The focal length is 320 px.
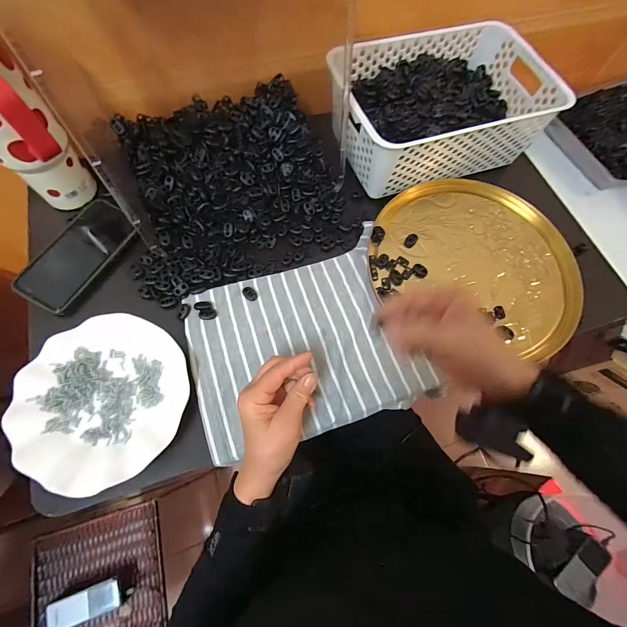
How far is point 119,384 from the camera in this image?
374 millimetres

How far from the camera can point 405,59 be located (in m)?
0.505

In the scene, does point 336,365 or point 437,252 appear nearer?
point 336,365

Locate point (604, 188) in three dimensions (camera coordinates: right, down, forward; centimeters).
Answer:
(62.6, -26.9, 68.4)

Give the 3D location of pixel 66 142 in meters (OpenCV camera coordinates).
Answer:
(-0.316, -0.219, 0.408)

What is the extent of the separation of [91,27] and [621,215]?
0.971 meters

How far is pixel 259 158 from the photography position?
464 millimetres

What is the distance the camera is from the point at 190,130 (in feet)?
1.439

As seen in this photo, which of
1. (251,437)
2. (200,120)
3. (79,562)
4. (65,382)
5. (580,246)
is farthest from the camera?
(79,562)

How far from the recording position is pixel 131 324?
38.9cm

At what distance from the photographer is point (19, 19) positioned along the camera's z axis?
325 millimetres

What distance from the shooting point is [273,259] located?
1.475ft

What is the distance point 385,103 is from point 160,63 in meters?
0.324

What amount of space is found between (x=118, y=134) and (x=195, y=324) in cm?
26.6

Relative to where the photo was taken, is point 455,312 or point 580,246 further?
point 580,246

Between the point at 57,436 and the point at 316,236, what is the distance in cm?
39.4

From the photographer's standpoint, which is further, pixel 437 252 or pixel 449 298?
pixel 437 252

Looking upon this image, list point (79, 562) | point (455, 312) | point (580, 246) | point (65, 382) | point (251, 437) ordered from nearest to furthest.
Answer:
point (455, 312) → point (251, 437) → point (65, 382) → point (580, 246) → point (79, 562)

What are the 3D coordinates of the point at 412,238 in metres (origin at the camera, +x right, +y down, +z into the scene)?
(0.145, -0.110, 0.465)

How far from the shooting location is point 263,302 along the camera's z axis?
427 millimetres

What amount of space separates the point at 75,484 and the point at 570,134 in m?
1.010

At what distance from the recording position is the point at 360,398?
1.266 ft

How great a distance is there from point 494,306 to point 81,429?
1.748 feet
